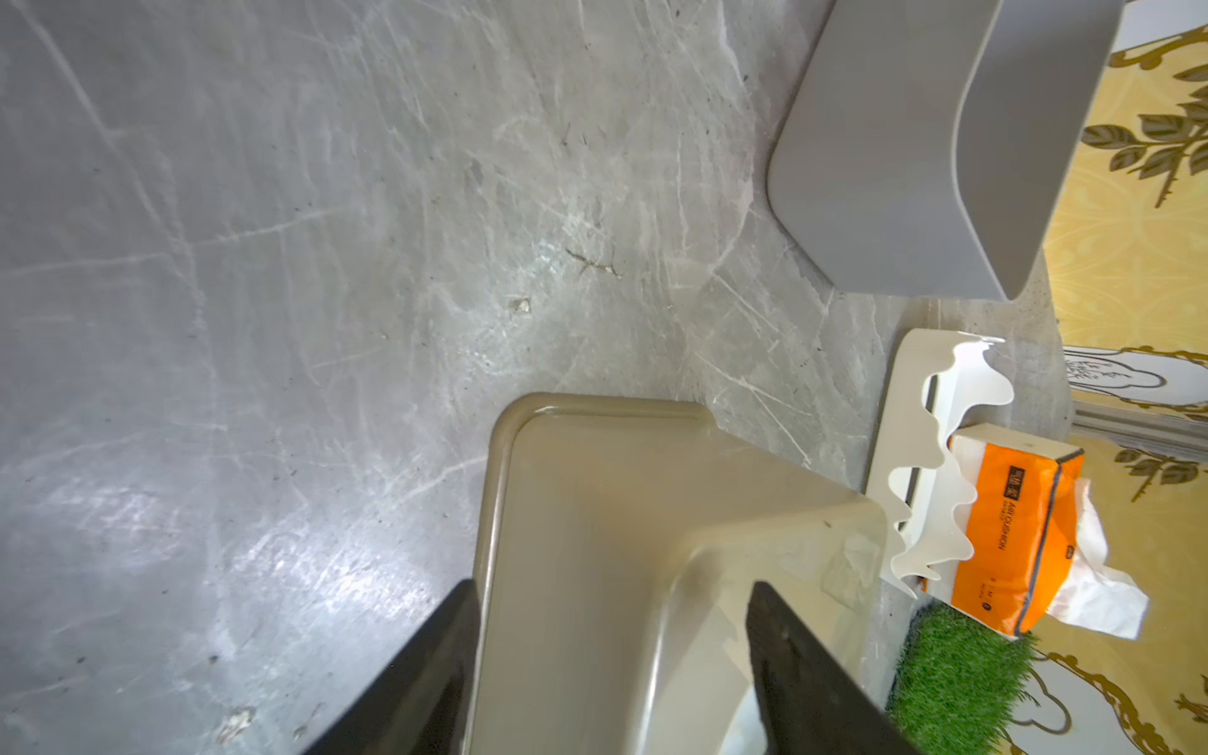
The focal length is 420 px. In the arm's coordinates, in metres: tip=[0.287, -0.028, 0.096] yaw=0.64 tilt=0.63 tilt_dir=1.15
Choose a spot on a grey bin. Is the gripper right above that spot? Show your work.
Grey bin: at (925, 153)
Where the gripper would land: (488, 467)
Gap right in the image ≈ 0.149 m
Gap up in the image ≈ 0.113 m
Image right, in the arm's axes = (cos(yaw), sin(yaw)) = (cos(0.64), sin(0.64)) = (0.802, 0.597)
Image up, in the arm's axes = (-sin(yaw), cos(yaw)) = (-0.597, 0.802)
Move = gap right * image right + gap up * image up = 0.149 * (0.802, 0.597) + 0.113 * (-0.597, 0.802) = (0.052, 0.180) m
Goal = tip + move = (0.287, -0.028) + (0.052, 0.180) = (0.339, 0.152) m
Length of the move = sqrt(0.052^2 + 0.180^2) = 0.187 m
Lined up (within 0.02 m)? 0.187 >= 0.02, so no
